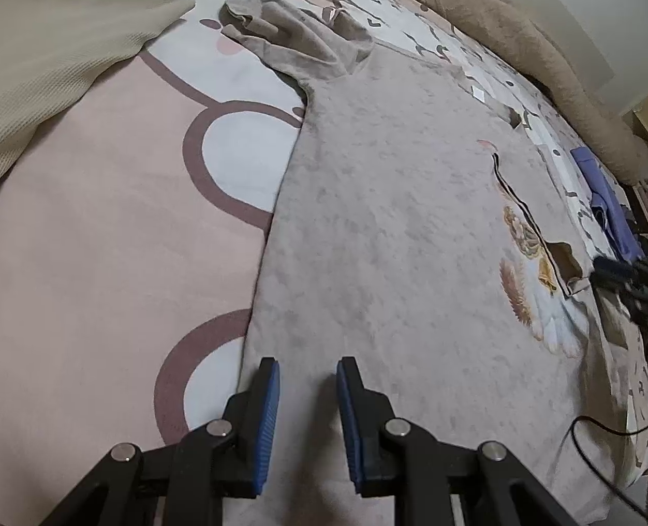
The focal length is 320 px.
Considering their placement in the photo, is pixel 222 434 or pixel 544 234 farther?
pixel 544 234

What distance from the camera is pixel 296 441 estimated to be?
117 mm

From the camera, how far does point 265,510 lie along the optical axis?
9.7cm

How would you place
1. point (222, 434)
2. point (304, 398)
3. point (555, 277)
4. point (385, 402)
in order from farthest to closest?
point (555, 277) → point (304, 398) → point (385, 402) → point (222, 434)

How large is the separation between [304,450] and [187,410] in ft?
0.168

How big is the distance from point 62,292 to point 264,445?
101mm

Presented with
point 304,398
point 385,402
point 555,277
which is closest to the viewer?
point 385,402

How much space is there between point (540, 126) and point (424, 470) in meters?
0.820

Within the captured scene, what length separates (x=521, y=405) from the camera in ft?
0.615

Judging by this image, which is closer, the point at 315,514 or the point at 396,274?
the point at 315,514

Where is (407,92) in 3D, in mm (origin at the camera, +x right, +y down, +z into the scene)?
(96, -195, 316)

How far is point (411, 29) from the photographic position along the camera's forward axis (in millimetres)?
483

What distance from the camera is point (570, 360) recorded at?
24.6 centimetres

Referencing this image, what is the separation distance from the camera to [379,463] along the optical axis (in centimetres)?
6.7

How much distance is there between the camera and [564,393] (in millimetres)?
220

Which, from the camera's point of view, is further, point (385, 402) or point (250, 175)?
point (250, 175)

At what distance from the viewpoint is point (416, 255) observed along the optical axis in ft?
0.658

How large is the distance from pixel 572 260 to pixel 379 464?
397 mm

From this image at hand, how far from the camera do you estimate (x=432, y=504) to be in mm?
49

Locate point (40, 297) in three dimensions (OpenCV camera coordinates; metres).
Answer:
(-0.116, 0.012, 0.091)

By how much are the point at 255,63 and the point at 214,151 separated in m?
0.127

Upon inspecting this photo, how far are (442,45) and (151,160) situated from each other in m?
0.639

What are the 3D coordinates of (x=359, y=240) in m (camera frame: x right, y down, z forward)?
(0.021, -0.013, 0.184)
